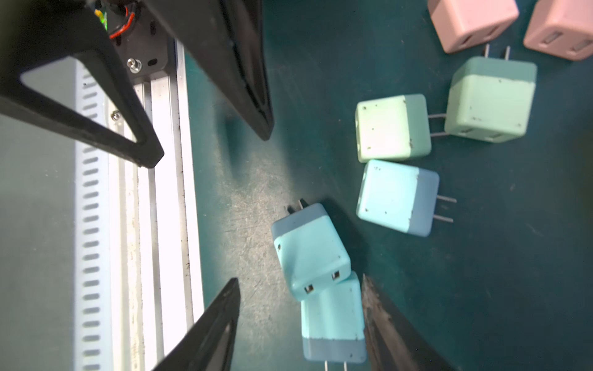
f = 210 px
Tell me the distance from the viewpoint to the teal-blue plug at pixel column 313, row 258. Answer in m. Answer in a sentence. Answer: It's about 0.128 m away.
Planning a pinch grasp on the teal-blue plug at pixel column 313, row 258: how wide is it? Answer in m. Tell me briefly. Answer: The teal-blue plug at pixel column 313, row 258: about 0.040 m.
